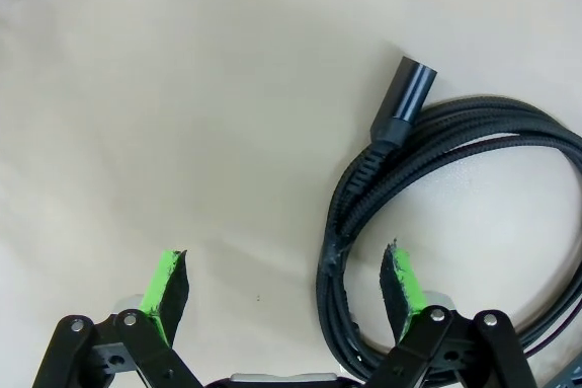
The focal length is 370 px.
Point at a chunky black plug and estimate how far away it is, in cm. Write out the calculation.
Position in the image: (413, 79)
Edge pixels: (384, 142), (420, 63)
Size in pixels = √((420 − 384)² + (142 − 63)²) = 87 px
Actual size ≈ 3.0 cm
Distance = focal length × actual size / size in pixels = 370 × 3.0 / 87 = 12.8 cm
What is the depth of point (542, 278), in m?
0.160
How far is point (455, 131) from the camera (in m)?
0.131
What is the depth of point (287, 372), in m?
0.190
